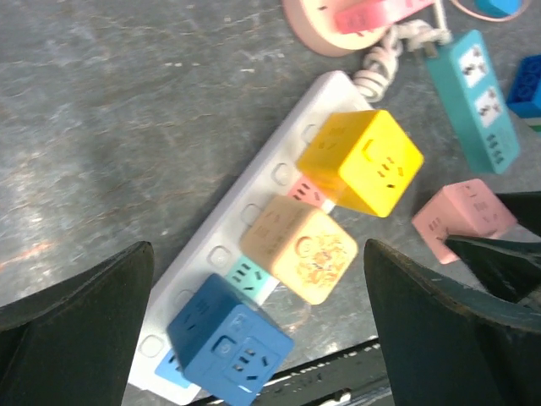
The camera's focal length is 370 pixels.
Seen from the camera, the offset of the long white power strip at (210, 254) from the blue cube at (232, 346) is 2.1 centimeters left, 5.2 centimeters up and 4.9 centimeters forward.
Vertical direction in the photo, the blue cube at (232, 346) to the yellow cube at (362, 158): up.
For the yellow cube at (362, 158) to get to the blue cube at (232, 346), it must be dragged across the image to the left.
